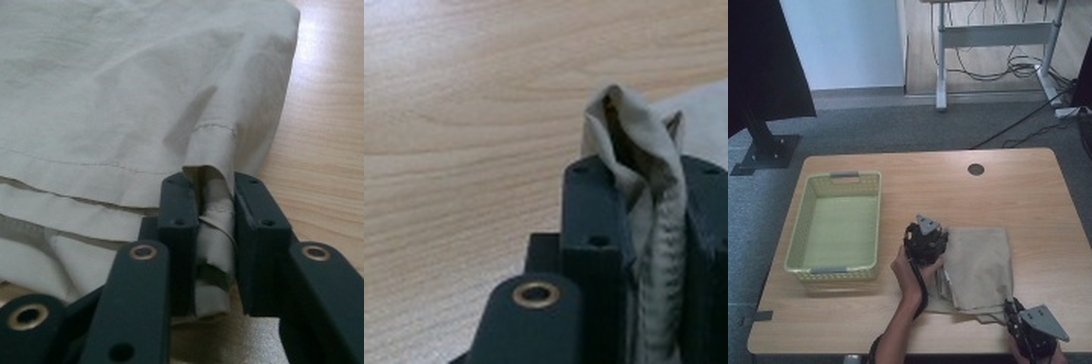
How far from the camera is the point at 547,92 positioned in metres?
0.19

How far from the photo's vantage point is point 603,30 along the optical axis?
205 mm

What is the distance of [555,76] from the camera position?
190mm

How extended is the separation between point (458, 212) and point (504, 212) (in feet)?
0.04

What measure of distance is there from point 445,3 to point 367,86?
4.7 centimetres

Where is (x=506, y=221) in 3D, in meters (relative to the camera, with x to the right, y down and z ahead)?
(-0.010, 0.010, 0.156)

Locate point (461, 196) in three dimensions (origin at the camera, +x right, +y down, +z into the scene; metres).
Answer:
(-0.022, 0.004, 0.160)

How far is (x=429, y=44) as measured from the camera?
195 millimetres

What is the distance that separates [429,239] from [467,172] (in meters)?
0.02

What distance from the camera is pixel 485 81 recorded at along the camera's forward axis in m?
0.19

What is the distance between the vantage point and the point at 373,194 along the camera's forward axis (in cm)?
15.9

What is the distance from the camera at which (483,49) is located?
0.641 feet

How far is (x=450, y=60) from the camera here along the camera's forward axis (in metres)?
0.19

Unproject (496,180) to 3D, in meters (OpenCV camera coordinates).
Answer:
(-0.013, 0.000, 0.164)

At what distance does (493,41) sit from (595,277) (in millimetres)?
141

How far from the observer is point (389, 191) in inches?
6.28
